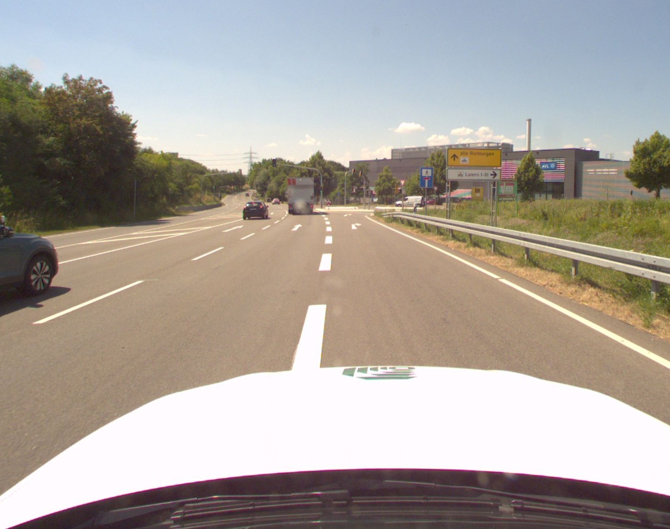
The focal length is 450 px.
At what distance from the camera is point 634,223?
18.2 meters

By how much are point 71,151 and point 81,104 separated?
4.50 m

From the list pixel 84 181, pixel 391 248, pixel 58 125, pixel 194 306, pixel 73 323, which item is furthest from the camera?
pixel 84 181

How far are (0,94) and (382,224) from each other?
112ft

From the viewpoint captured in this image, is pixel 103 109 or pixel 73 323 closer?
pixel 73 323

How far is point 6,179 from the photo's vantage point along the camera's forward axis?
2713 cm

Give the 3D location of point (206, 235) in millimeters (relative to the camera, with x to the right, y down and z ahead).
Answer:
(-5779, -1398, 21085)

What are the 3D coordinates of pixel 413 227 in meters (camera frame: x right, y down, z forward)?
(3.70, -1.72, 20.44)

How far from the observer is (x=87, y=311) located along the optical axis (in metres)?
6.91

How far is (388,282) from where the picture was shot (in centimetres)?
823

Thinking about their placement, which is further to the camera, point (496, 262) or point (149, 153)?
point (149, 153)

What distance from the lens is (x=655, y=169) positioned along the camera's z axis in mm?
54570

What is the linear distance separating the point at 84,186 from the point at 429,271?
111ft

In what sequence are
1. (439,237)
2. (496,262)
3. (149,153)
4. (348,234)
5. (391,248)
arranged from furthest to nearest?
(149,153) > (348,234) > (439,237) > (391,248) > (496,262)

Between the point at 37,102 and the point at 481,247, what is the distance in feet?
107

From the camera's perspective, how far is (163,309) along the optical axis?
6.75 m

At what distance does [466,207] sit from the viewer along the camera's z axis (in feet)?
156

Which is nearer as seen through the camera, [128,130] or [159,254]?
[159,254]

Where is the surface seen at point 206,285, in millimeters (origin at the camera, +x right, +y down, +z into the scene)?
(-2270, 338, 8446)

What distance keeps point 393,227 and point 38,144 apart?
21927 mm

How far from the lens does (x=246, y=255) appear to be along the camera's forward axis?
512 inches

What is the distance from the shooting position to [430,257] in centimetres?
1150

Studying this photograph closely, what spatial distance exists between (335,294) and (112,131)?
1451 inches
